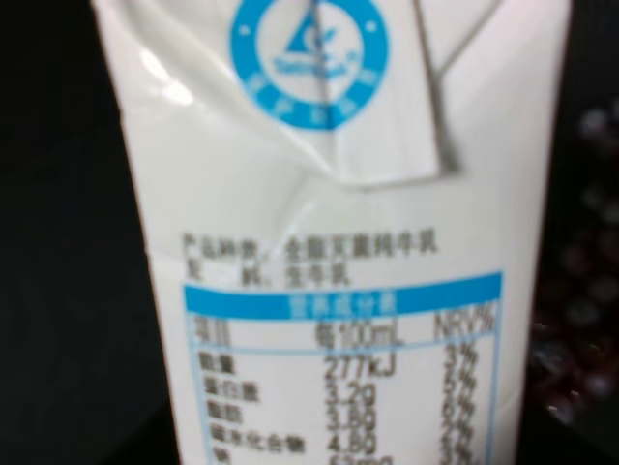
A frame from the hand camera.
The camera sees pixel 132,379 at a depth of thirty-seven centimetres.
The scene depth at pixel 114,336 is thirty-seven centimetres.
The scene depth at pixel 590,279 is thirty-two centimetres.
